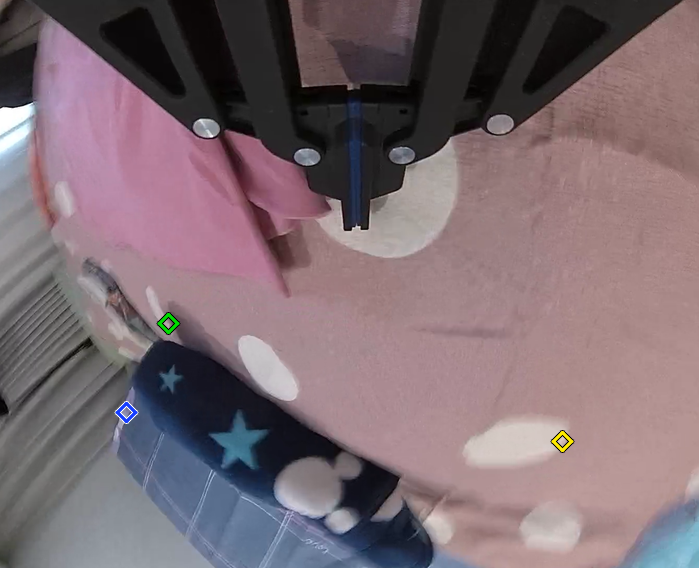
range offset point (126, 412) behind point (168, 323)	76.0 cm
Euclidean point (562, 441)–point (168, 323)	39.6 cm
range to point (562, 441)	14.2 cm
